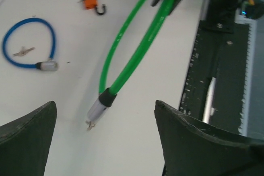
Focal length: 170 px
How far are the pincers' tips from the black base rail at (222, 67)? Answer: around 380 mm
